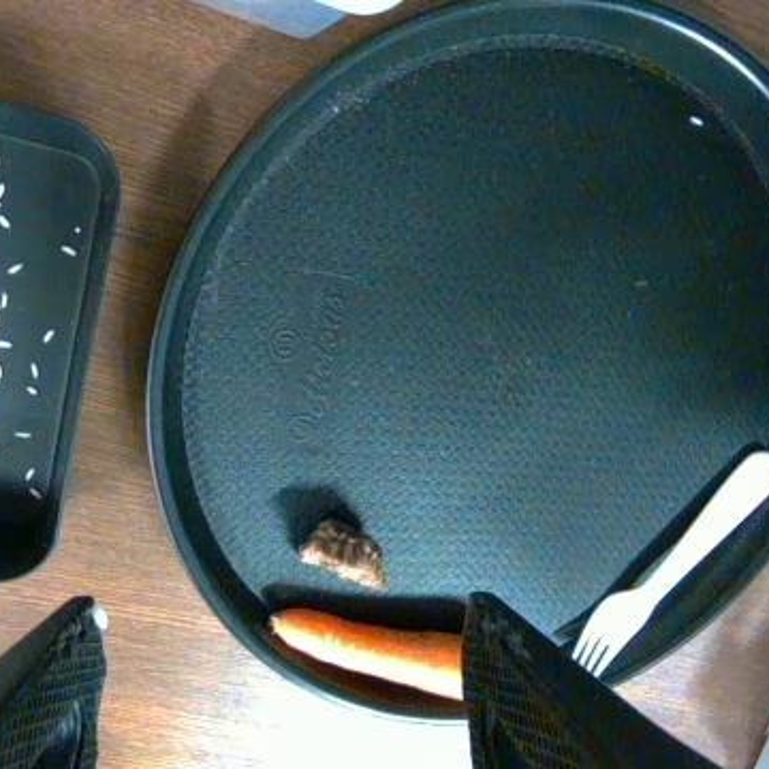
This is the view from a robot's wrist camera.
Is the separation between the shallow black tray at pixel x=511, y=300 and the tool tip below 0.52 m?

Yes

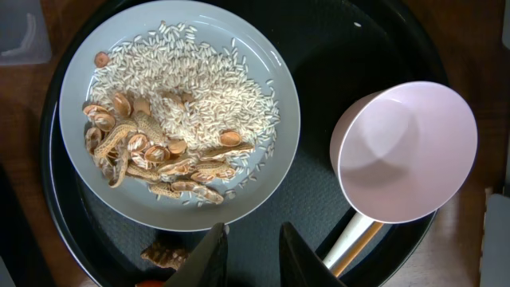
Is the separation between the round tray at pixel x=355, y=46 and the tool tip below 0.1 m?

No

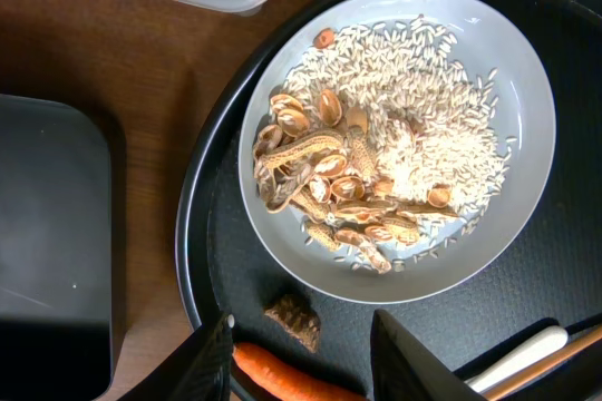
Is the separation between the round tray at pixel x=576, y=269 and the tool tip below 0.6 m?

Yes

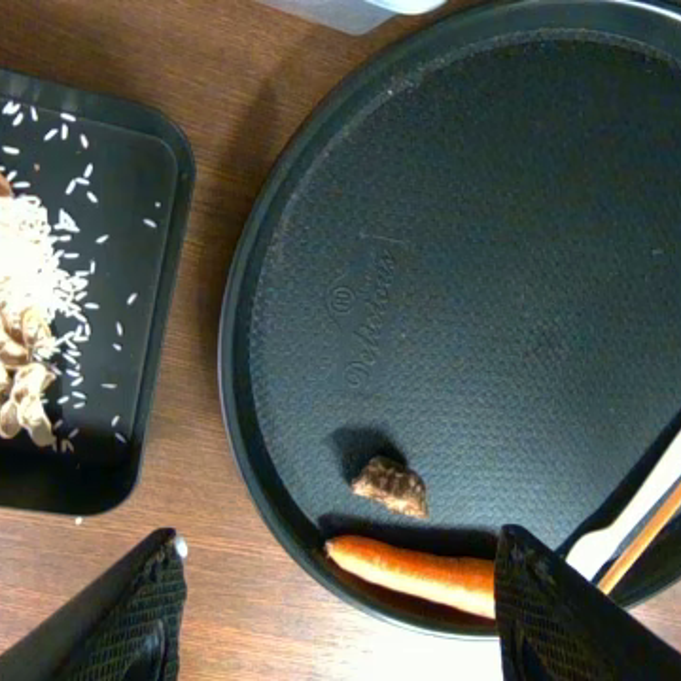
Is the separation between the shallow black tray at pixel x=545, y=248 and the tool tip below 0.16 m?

No

